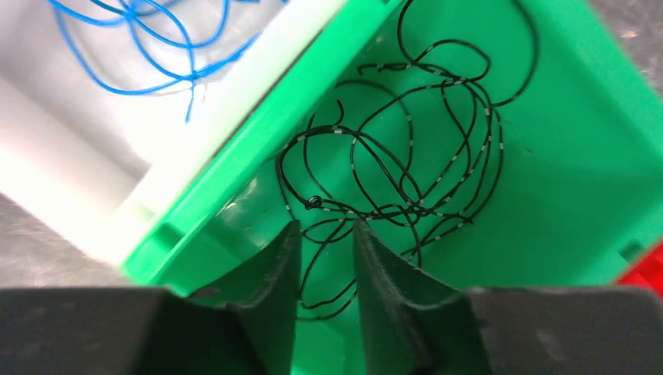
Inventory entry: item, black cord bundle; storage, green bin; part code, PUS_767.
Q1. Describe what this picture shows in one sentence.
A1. A dark gripper is positioned over a green bin holding tangled black cords or strands, next to a white bin with blue ones and a bit of something red at the right edge.

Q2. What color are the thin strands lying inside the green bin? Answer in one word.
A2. Black

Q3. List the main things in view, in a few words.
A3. Green bin, white bin, black strands, blue strands, gripper fingers, red object

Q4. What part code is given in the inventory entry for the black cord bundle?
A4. PUS_767

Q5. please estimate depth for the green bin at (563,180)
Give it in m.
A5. Maybe 0.14 metres.

